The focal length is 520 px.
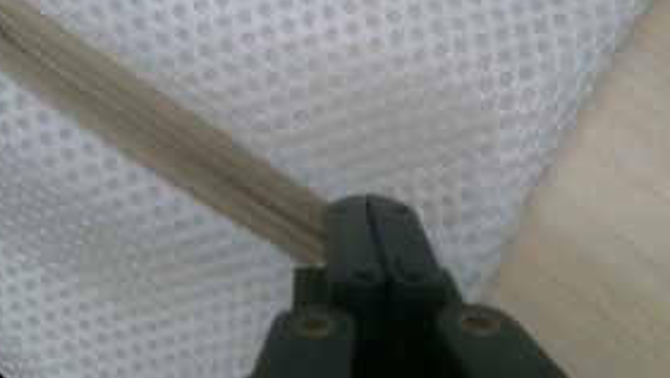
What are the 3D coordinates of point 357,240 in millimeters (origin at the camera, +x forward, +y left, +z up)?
(78, -3, -8)

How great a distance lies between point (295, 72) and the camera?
0.370 feet

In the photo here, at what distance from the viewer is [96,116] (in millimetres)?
113

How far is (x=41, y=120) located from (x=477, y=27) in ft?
0.315

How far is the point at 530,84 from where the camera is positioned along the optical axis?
0.109 meters

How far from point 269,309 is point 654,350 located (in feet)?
0.255

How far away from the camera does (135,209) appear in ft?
0.367

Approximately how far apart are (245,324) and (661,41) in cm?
10.2

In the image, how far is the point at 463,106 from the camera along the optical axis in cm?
11.0

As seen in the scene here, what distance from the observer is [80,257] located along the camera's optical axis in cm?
11.6

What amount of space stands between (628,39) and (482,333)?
0.079m

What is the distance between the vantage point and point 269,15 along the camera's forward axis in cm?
11.4

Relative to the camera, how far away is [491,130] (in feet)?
0.360

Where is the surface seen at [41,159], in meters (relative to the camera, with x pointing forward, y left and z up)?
(0.112, 0.064, 0.007)

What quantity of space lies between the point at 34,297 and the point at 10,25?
6.2 centimetres

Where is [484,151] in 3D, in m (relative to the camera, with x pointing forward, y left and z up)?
(0.110, -0.031, 0.008)

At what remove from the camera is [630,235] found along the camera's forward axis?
0.107 metres

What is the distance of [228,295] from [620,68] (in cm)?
9.5
